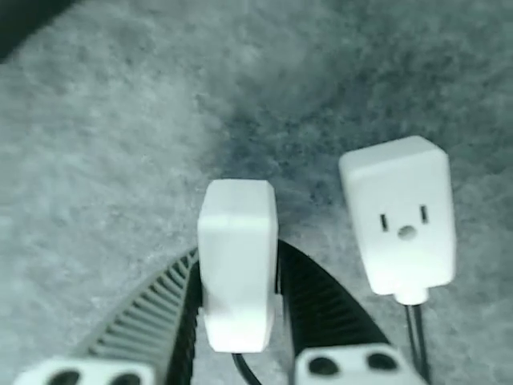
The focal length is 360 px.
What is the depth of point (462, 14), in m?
0.113
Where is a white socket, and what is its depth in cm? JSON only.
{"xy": [236, 216], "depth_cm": 10.2}
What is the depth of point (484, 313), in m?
0.145
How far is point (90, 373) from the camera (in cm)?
7.0
